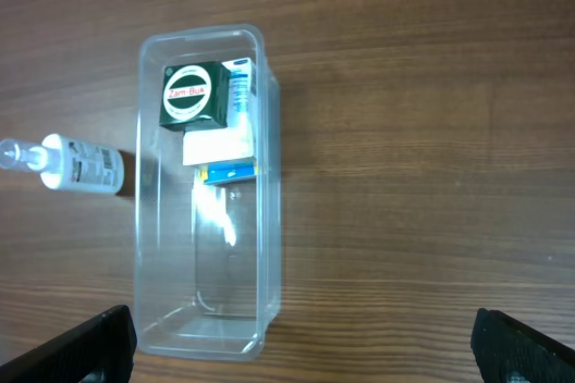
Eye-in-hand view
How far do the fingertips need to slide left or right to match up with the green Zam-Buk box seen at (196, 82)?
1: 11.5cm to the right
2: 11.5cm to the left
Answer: 2
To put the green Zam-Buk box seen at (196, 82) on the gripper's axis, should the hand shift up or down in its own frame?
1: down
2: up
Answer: 2
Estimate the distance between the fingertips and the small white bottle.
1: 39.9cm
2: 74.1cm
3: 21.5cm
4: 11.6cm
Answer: 1
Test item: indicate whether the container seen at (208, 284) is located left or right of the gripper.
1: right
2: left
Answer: 2
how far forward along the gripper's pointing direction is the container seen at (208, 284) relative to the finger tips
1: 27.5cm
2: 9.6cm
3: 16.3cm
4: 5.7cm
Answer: 1
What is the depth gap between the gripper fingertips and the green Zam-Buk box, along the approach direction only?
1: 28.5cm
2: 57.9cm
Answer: 1
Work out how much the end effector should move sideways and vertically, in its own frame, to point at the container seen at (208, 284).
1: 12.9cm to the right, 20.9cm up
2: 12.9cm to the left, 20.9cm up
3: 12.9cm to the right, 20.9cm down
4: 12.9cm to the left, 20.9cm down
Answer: 4
